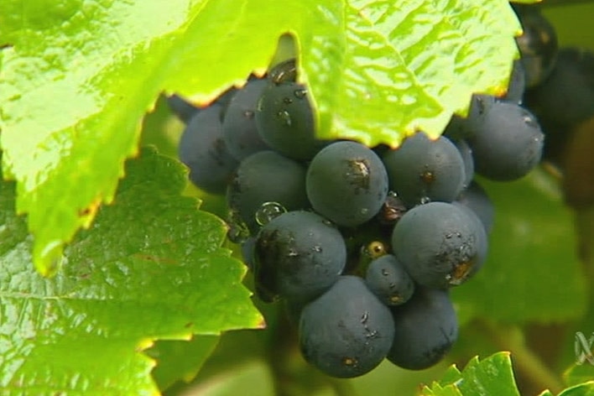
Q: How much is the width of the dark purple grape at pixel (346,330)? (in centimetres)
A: 1.5 centimetres.
